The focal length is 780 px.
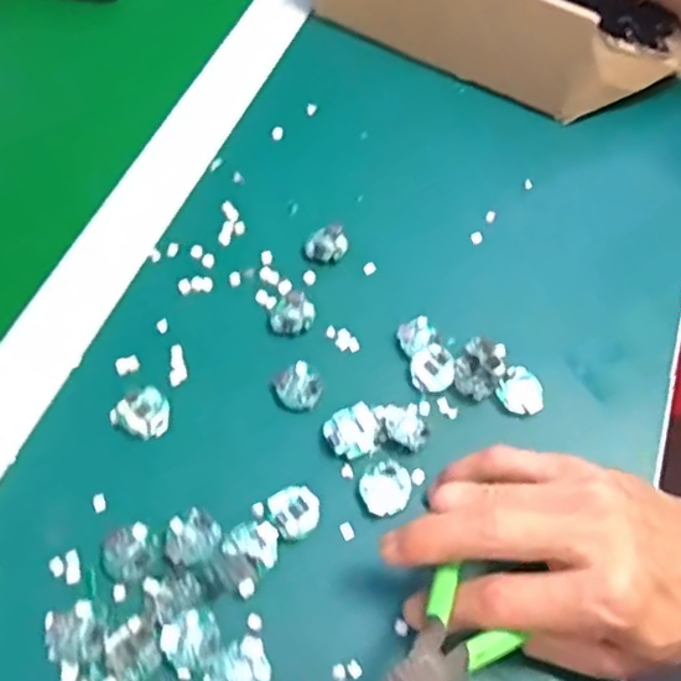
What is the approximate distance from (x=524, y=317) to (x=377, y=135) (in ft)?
0.515

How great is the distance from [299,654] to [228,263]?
0.212 m

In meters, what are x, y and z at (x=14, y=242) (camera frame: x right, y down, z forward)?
(-0.358, -0.110, 0.869)

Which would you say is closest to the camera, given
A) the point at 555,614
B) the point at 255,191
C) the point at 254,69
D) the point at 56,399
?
the point at 555,614

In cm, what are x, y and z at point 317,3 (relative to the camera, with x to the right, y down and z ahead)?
(-1.6, -24.2, 54.7)

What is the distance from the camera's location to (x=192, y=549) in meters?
0.362

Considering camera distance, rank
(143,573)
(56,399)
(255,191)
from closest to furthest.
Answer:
1. (143,573)
2. (56,399)
3. (255,191)

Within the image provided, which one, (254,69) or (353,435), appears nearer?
(353,435)

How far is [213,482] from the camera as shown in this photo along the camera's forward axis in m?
0.381

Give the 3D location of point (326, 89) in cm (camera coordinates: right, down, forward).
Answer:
(-0.9, -16.9, 51.6)

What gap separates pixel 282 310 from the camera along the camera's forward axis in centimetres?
42.6

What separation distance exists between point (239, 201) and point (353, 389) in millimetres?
142

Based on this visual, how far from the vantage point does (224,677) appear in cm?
33.5

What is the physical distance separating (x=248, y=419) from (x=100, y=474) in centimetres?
7.4

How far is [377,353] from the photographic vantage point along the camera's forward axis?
0.422 meters

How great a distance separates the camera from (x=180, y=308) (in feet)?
1.407

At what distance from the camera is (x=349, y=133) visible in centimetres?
49.9

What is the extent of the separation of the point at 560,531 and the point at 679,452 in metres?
0.793

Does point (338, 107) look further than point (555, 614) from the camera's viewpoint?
Yes

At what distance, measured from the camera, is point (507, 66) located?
1.661ft

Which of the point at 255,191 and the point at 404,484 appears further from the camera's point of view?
the point at 255,191

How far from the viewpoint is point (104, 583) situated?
35.5cm

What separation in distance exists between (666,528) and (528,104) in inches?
11.90
